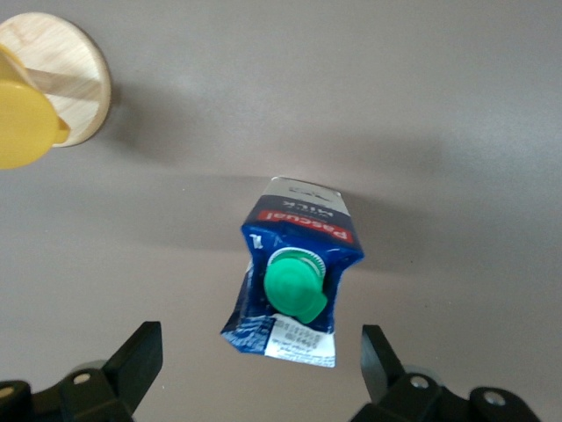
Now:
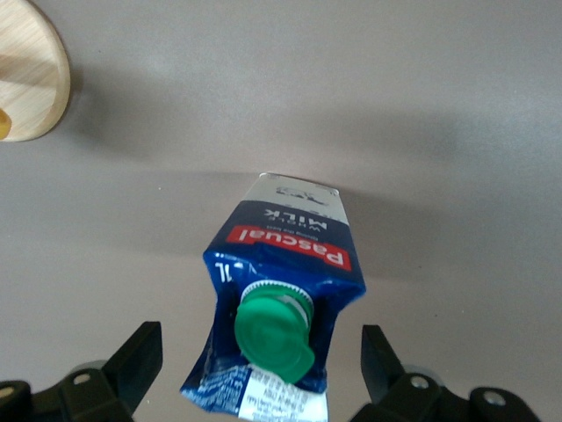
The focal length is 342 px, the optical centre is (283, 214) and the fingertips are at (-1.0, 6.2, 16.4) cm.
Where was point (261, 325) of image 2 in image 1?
[285, 279]
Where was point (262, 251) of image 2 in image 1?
[285, 227]
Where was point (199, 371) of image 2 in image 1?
[234, 320]
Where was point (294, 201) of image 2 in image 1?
[305, 197]
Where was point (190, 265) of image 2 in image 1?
[207, 258]
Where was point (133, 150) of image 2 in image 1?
[162, 156]
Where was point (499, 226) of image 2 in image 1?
[480, 226]
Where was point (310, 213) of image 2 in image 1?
[318, 205]
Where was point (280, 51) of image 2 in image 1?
[292, 73]
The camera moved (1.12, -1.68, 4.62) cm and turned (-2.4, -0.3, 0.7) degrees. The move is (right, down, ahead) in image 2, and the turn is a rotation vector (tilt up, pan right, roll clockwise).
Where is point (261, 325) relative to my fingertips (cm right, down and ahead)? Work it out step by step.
In image 1: (285, 279)
Lens distortion: small
Corrected for the turn = (285, 279) rotated by (2.4, 0.3, -0.7) degrees = (287, 264)
Disparity in y = 264 - 325 = -61 px
Pixels from centre = 264 - 214 = 50 px
Depth = (focal length * move down - pixels from centre * move ahead) / disparity = (342 * (-1.68) - 50 * 4.62) / (-61) = (-574.56 - 231) / (-61) = -805.56 / (-61) = 13.2 cm
Right of the camera = (x - centre x) * depth / focal length = (261 - 283) * 13.2 / 342 = -0.8 cm
Down from the camera = (y - centre y) * depth / focal length = (325 - 214) * 13.2 / 342 = 4.3 cm
Offset = (right, down, depth) - fingertips = (-0.8, 4.3, 13.2) - (-1.0, 6.2, 16.4) = (0.2, -1.9, -3.2) cm
Between the fingers? no
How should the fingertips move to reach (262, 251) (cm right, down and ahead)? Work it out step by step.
In image 1: (285, 227)
Lens distortion: small
Corrected for the turn = (285, 227) rotated by (2.4, 0.3, -0.7) degrees = (287, 213)
Disparity in y = 213 - 251 = -38 px
Pixels from centre = 213 - 214 = -1 px
Depth = (focal length * move down - pixels from centre * move ahead) / disparity = (342 * (-1.68) - (-1) * 4.62) / (-38) = (-574.56 - (-4.62)) / (-38) = -569.94 / (-38) = 15.0 cm
Right of the camera = (x - centre x) * depth / focal length = (262 - 283) * 15.0 / 342 = -0.9 cm
Down from the camera = (y - centre y) * depth / focal length = (251 - 214) * 15.0 / 342 = 1.6 cm
Offset = (right, down, depth) - fingertips = (-0.9, 1.6, 15.0) - (-1.0, 6.2, 16.4) = (0.1, -4.6, -1.4) cm
Between the fingers? no
